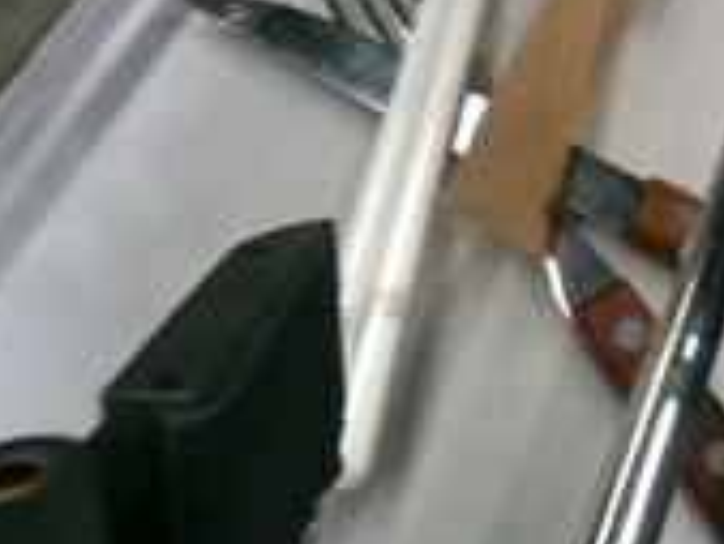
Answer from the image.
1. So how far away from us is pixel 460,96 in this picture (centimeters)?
18.5
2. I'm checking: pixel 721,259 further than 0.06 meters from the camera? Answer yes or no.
yes
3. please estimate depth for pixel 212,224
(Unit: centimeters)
19.5
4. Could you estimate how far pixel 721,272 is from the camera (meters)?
0.110
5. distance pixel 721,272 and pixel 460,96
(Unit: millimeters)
86
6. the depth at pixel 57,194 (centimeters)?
20.3
